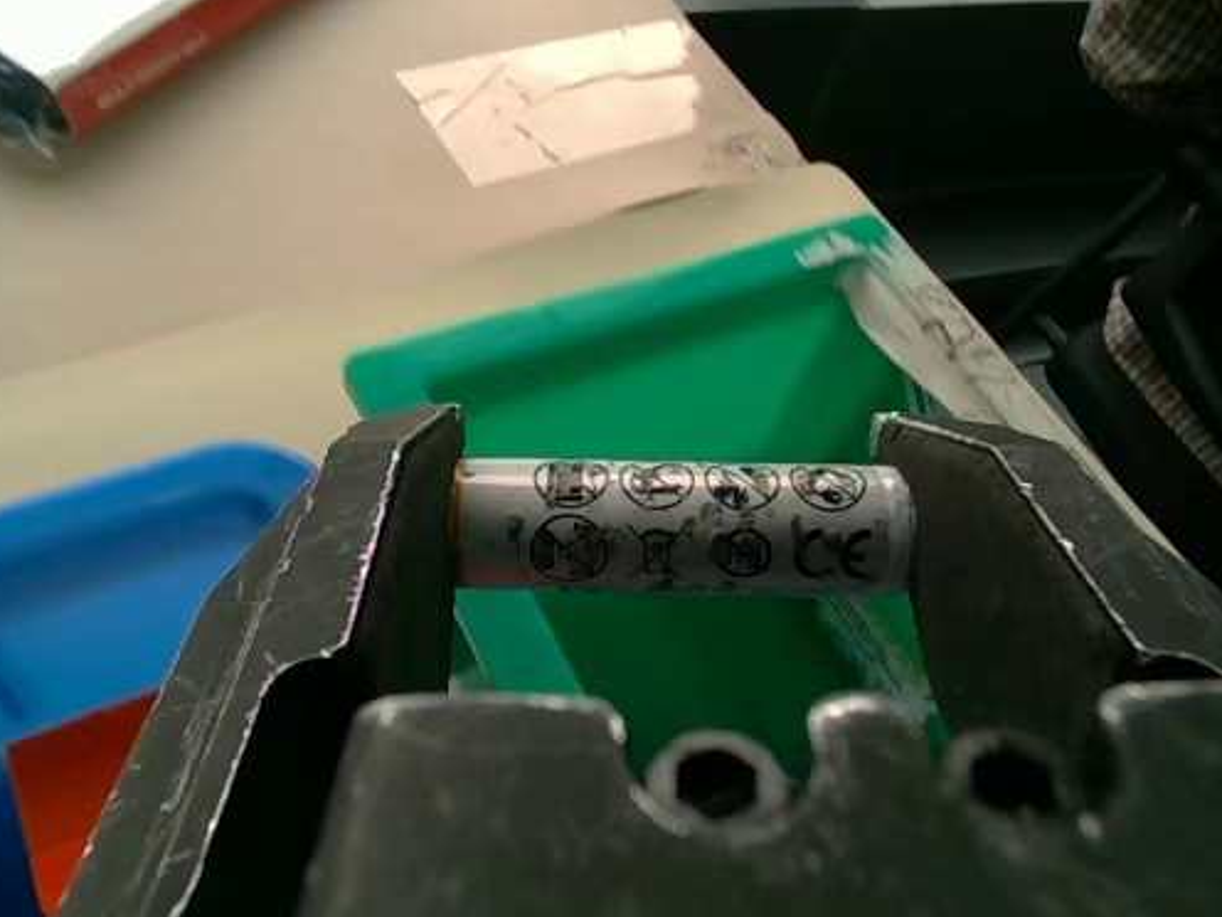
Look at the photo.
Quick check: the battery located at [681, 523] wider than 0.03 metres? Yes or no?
no
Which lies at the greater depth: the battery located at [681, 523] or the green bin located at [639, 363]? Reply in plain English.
It's the green bin.
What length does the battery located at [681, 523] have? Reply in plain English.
0.046 metres, roughly.
